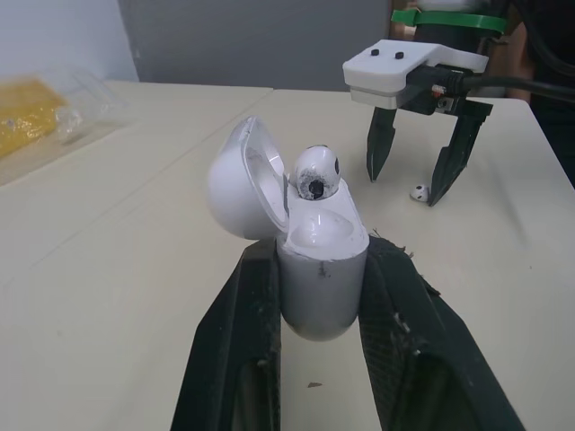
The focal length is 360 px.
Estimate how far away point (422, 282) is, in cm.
7.0
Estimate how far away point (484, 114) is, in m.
0.246
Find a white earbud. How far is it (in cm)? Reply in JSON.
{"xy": [316, 177], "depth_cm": 8.4}
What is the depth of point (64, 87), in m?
0.488
